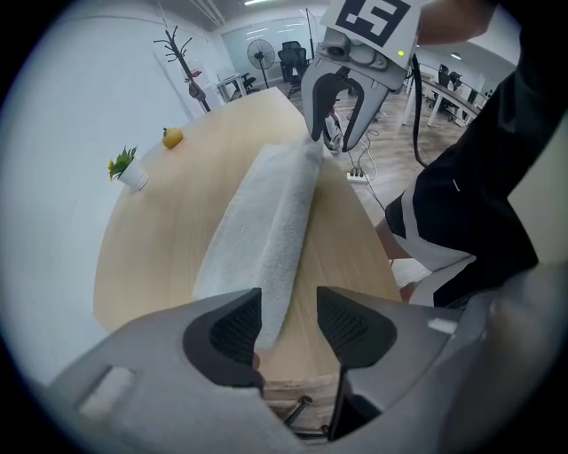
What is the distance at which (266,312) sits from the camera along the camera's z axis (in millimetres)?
129

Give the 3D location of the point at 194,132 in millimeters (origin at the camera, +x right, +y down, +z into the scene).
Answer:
(-395, -397, 444)

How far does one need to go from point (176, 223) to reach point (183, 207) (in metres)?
0.036

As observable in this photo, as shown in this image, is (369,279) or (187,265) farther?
(187,265)

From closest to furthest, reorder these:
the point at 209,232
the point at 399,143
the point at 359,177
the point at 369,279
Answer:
the point at 369,279 < the point at 209,232 < the point at 359,177 < the point at 399,143

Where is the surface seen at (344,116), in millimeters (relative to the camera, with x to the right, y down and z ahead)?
(895, -1659, 1632)

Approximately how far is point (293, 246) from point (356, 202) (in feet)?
0.337

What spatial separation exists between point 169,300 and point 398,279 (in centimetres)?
115.8

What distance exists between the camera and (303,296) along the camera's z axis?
131mm

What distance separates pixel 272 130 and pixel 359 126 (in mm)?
227

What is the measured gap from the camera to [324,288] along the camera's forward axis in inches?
3.54

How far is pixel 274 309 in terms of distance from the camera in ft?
0.422

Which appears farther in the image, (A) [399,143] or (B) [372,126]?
(B) [372,126]

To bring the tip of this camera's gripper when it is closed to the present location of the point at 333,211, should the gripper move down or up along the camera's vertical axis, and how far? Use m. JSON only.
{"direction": "up", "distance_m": 0.070}

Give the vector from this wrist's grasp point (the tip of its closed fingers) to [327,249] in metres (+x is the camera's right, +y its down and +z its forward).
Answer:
(0.039, -0.024, 0.038)

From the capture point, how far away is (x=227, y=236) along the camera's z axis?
17.9 centimetres

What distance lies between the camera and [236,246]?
17.0cm

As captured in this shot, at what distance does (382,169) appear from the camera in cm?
111.6

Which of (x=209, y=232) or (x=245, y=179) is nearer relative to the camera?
(x=209, y=232)

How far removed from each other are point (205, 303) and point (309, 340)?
113 mm

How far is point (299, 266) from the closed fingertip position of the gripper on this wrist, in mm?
37

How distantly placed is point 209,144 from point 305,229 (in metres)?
0.390

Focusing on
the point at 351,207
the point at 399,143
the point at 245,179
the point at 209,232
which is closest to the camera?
the point at 351,207

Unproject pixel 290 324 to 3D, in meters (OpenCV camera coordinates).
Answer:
(0.004, 0.106, 0.121)

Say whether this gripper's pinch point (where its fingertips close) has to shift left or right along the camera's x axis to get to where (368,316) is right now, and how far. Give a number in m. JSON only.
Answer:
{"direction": "right", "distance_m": 0.030}

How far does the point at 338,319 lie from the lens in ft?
0.226

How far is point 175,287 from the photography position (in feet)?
0.531
